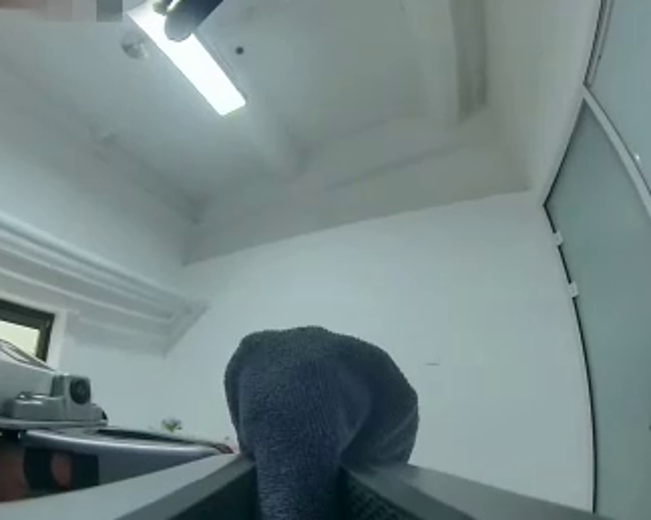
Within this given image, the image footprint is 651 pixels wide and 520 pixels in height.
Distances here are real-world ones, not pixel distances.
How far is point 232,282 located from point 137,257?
894mm

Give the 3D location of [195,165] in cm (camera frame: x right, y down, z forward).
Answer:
(-124.4, -95.2, 278.3)

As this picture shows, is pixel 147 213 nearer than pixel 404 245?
No

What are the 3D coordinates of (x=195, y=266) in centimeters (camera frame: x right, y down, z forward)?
(-128.6, 4.1, 285.3)

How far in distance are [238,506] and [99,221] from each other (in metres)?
2.776

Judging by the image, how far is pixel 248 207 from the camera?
293.9 centimetres

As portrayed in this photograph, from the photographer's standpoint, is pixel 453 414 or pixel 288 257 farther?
pixel 288 257

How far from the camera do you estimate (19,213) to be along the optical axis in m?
1.507

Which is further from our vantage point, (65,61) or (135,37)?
(65,61)

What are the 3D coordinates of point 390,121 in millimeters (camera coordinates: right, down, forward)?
(599, -1260, 2677)

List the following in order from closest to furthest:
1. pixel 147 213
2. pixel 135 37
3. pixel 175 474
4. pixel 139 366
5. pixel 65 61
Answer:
pixel 175 474, pixel 135 37, pixel 65 61, pixel 139 366, pixel 147 213

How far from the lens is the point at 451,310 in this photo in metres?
1.814

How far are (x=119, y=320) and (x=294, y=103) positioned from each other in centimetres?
238.6

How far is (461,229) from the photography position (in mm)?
2005

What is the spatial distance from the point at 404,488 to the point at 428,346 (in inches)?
73.82

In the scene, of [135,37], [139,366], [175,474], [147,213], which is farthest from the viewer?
[147,213]

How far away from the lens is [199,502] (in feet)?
0.191

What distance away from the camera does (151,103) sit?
210.8cm

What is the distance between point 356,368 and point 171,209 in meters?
3.298

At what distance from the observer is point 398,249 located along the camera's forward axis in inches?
83.21

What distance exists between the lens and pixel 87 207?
2.035m

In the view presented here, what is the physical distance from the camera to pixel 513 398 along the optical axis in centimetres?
147.5

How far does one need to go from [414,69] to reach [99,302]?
3.120 meters
